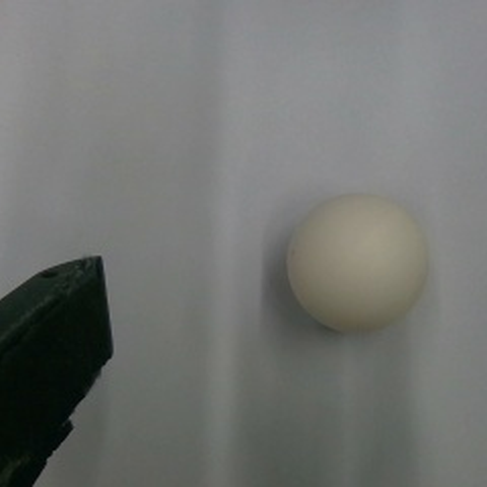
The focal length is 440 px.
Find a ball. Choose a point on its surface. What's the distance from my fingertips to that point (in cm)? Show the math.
Where the fingertips would meet: pixel (324, 269), depth ≈ 11.2 cm
Ball: pixel (360, 262), depth ≈ 11.0 cm
Forward = object depth − fingertip depth = 11.0 − 11.2 = -0.2 cm
Right of the fingertips ≈ 0.9 cm
Down from the fingertips ≈ -0.2 cm
Straight-line distance = √(forward² + right² + down²) = √((-0.2)² + 0.9² + (-0.2)²) = 0.9 cm
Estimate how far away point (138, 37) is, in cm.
16.4
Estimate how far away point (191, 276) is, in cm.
15.0
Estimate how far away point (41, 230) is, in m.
0.155
